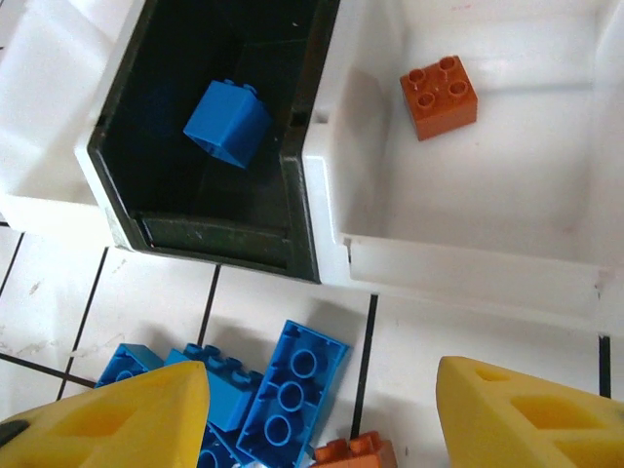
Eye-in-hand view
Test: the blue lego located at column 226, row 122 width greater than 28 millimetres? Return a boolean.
true
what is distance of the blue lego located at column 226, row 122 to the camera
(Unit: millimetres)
225 millimetres
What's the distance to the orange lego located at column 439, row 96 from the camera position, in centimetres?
19 centimetres
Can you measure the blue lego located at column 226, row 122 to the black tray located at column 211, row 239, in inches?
3 inches
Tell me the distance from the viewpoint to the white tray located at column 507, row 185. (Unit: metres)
0.19 metres
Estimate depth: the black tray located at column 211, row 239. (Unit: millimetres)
200 millimetres
